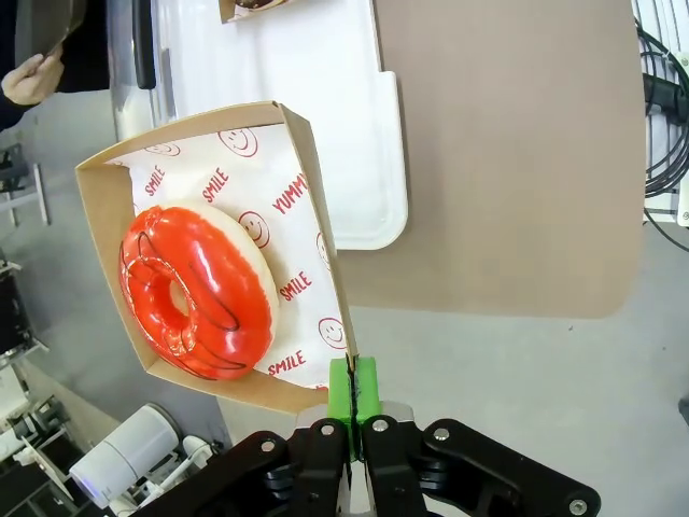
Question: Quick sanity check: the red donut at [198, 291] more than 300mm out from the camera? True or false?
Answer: false

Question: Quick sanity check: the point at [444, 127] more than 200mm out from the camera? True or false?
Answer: true

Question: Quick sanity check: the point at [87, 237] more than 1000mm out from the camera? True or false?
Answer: true

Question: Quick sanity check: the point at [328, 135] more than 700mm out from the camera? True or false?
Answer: false

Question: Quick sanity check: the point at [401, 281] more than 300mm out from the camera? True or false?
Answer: true

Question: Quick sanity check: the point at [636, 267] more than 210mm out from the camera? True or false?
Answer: true

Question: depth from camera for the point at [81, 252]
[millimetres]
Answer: around 2378mm

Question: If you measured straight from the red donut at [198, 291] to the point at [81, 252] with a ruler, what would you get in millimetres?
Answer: around 2890mm

